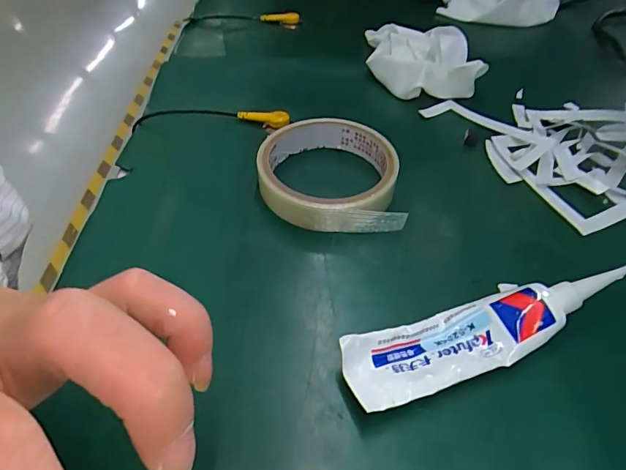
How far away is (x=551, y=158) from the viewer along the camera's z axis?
12.60 inches

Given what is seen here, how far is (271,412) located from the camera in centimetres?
20.1

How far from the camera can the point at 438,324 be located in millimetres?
227

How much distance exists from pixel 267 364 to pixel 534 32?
487 millimetres

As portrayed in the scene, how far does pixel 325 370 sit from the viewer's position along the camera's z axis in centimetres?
21.3

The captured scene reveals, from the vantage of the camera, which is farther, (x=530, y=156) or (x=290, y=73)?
(x=290, y=73)

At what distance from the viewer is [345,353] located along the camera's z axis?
203 millimetres

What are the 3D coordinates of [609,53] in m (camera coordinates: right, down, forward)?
(0.308, -0.188, 0.469)

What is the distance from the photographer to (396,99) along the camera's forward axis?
38.6 cm

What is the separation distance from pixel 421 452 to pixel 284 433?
5.9cm

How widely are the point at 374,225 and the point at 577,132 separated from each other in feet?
0.621

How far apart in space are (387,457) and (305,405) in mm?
41

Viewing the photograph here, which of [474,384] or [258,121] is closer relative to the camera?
[474,384]

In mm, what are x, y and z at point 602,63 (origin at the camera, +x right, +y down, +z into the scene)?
(305, -181, 476)

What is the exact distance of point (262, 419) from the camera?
199 mm

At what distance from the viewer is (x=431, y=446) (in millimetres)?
193

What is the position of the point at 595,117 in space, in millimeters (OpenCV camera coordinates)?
(225, -93, 359)

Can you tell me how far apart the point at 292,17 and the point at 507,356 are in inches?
15.77

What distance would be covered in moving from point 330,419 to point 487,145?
23.4 cm

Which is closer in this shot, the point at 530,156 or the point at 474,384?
the point at 474,384

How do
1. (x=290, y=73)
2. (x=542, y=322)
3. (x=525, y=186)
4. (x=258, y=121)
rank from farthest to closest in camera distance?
(x=290, y=73) → (x=258, y=121) → (x=525, y=186) → (x=542, y=322)

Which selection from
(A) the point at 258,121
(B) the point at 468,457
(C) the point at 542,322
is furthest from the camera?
(A) the point at 258,121

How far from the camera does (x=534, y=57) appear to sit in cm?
48.2
